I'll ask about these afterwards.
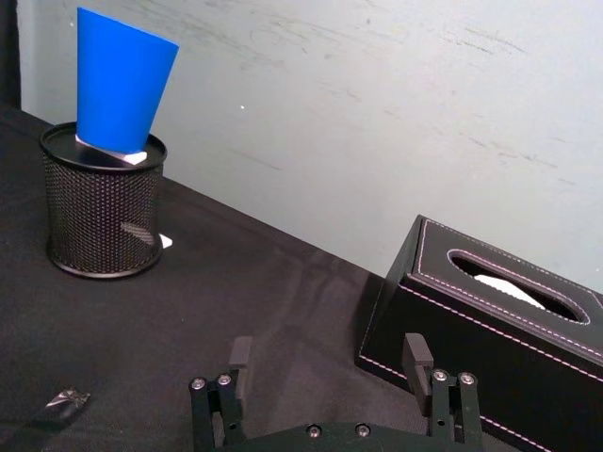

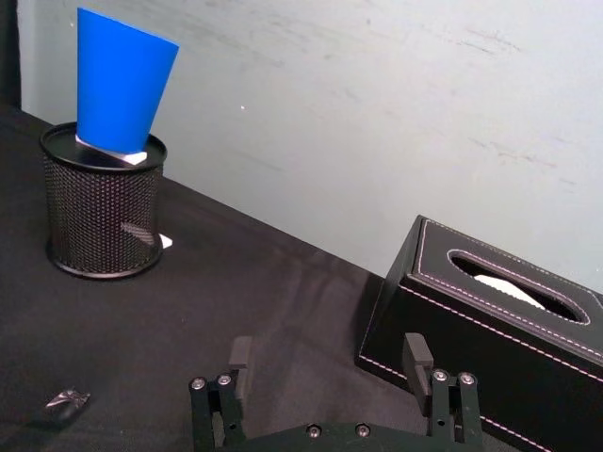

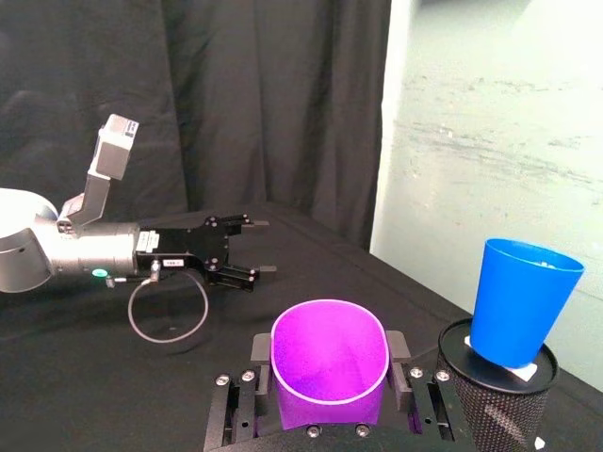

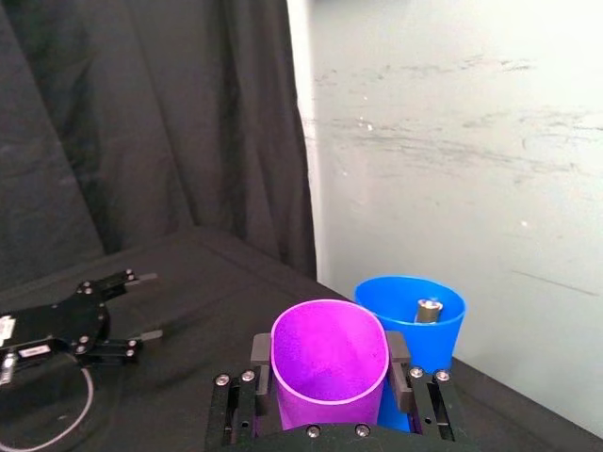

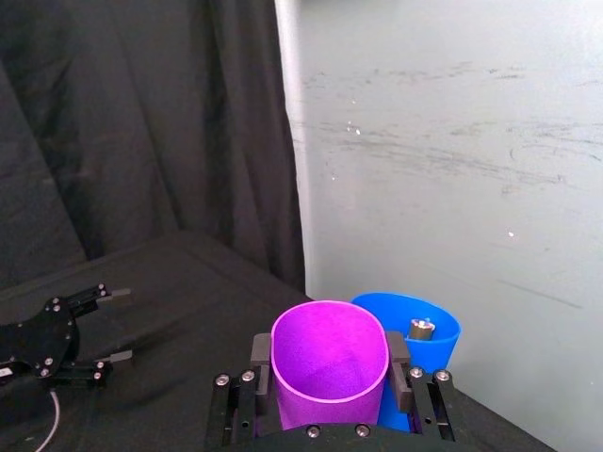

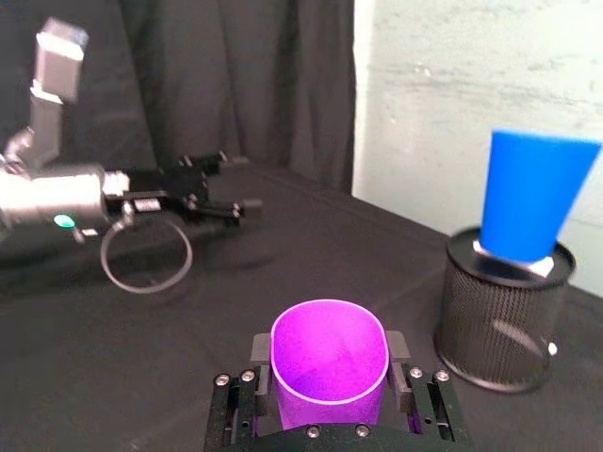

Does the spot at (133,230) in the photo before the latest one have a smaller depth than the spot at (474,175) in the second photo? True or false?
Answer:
false
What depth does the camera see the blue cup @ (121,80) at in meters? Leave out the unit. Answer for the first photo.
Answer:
0.233
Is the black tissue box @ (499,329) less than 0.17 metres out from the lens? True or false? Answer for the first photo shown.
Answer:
false
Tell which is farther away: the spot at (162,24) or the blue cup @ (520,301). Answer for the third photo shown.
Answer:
spot at (162,24)
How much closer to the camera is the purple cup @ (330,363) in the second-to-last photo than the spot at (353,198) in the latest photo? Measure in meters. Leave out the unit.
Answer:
0.465
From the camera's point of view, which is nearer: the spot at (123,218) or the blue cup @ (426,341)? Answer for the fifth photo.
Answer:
blue cup @ (426,341)
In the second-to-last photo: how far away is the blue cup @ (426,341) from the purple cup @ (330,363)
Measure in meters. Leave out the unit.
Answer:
0.069
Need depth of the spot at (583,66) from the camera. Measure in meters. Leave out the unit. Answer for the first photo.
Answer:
0.532
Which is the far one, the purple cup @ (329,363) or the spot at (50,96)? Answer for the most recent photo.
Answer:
spot at (50,96)
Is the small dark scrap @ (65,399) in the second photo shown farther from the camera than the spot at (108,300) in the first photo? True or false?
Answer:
false
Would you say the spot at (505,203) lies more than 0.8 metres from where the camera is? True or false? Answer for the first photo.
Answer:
false
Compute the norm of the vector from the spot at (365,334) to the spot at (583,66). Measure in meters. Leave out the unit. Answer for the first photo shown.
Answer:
0.521
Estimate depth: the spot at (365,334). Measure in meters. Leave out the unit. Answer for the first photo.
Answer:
0.331
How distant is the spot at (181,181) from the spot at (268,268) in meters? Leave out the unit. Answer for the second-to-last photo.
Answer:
0.320
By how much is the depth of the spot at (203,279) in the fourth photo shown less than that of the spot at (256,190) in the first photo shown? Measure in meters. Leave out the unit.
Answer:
0.136
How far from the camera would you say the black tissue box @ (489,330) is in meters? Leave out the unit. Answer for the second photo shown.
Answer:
0.249
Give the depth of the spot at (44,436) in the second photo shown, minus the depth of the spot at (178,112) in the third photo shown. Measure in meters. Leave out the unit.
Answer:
-0.579
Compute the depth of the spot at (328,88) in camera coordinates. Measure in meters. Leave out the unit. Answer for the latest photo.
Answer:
0.898
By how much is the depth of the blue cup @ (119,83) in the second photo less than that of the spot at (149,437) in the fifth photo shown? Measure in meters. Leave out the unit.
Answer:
0.132
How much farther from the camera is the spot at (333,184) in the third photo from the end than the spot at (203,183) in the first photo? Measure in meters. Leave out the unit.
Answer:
0.123
